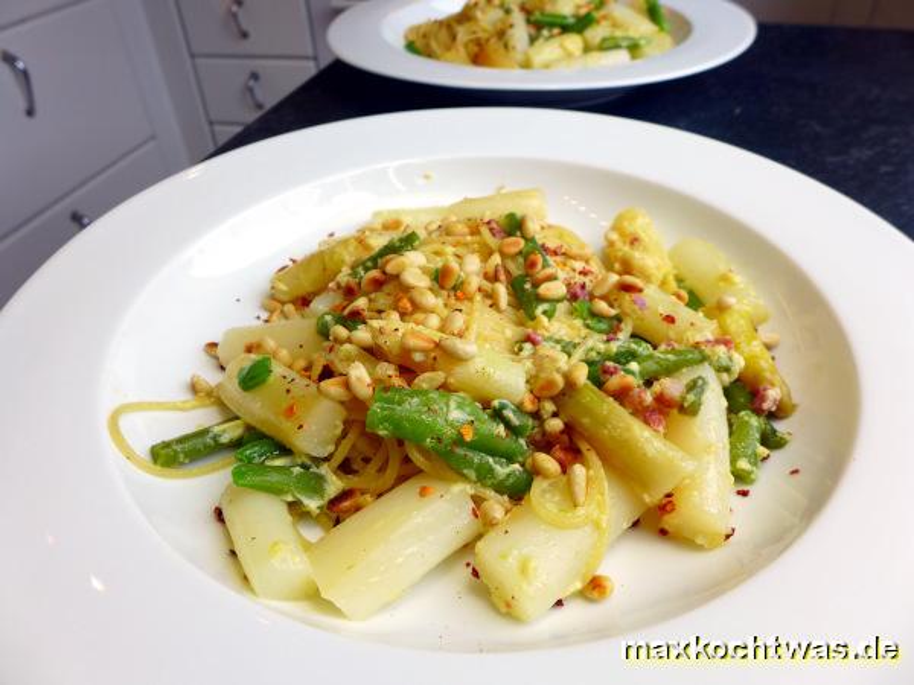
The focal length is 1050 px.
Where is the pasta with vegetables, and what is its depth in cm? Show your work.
Location: (482, 404)
Opposite edges: (134, 458), (768, 355)
Apparent size = √((768 − 134)² + (458 − 355)²) = 642 px
Physical size ≈ 18.0 cm
Distance from the camera = focal length × physical size ÷ apparent size = 1050 × 18.0 ÷ 642 = 29.4 cm
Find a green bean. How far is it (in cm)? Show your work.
Location: (198, 443)
Opposite edges: (153, 458), (246, 428)
Apparent size = √((246 − 153)² + (458 − 428)²) = 98 px
Physical size ≈ 2.8 cm
Distance from the camera = focal length × physical size ÷ apparent size = 1050 × 2.8 ÷ 98 = 30.0 cm
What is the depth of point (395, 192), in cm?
39.5
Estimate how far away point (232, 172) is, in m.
0.38
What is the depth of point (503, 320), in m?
0.32
